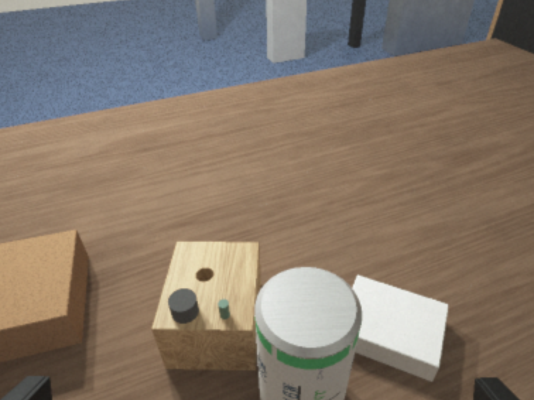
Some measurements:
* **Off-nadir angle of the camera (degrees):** 50
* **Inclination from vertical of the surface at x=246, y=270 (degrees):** 90
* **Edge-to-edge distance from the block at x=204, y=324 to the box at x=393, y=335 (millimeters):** 68
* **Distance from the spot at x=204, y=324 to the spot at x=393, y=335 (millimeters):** 157
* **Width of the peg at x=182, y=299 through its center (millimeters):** 22
